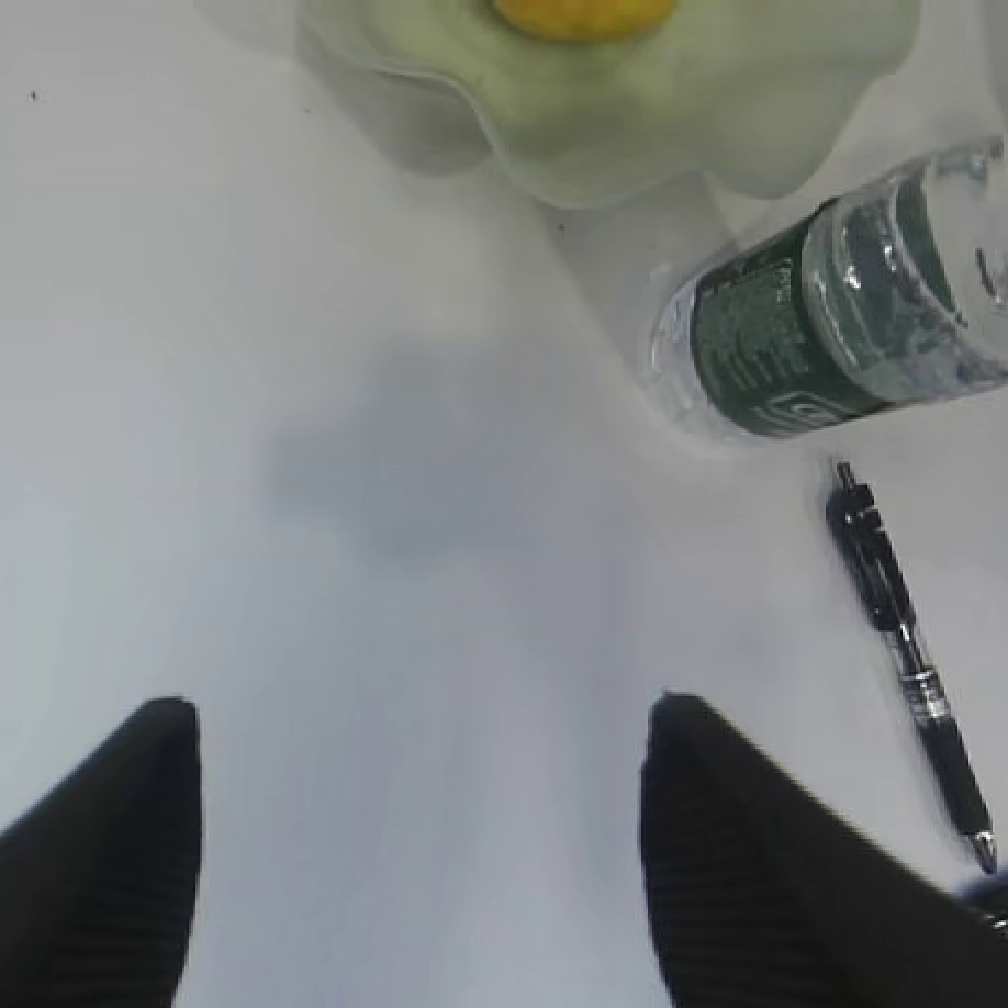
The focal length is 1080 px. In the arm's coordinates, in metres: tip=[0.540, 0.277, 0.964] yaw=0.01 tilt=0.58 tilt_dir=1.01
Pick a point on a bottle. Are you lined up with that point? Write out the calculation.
Bottle: pixel (888, 308)
Going straight down, the gripper lands at: (190, 676)
Error right in the picture ≈ 0.151 m
Error up in the picture ≈ 0.092 m
Picture right, in the arm's axes = (cos(yaw), sin(yaw)) = (cos(0.01), sin(0.01)) = (1.000, 0.010)
Picture up, in the arm's axes = (-sin(yaw), cos(yaw)) = (-0.010, 1.000)
Move = error right · picture right + error up · picture up = 0.151 · (1.000, 0.010) + 0.092 · (-0.010, 1.000) = (0.150, 0.094) m
New position = tip + move = (0.540, 0.277) + (0.150, 0.094) = (0.690, 0.371) m
Length of the move = √(0.150² + 0.094²) = 0.177 m
Lined up (within 0.02 m)? 0.177 ≥ 0.02, so no
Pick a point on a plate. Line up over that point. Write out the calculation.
Plate: pixel (690, 113)
Going straight down, the gripper lands at: (190, 676)
Error right in the picture ≈ 0.157 m
Error up in the picture ≈ 0.181 m
Picture right, in the arm's axes = (cos(yaw), sin(yaw)) = (cos(0.01), sin(0.01)) = (1.000, 0.010)
Picture up, in the arm's axes = (-sin(yaw), cos(yaw)) = (-0.010, 1.000)
Move = error right · picture right + error up · picture up = 0.157 · (1.000, 0.010) + 0.181 · (-0.010, 1.000) = (0.155, 0.183) m
New position = tip + move = (0.540, 0.277) + (0.155, 0.183) = (0.695, 0.460) m
Length of the move = √(0.155² + 0.183²) = 0.240 m
Lined up to begin with (within 0.02 m)? 0.240 ≥ 0.02, so no
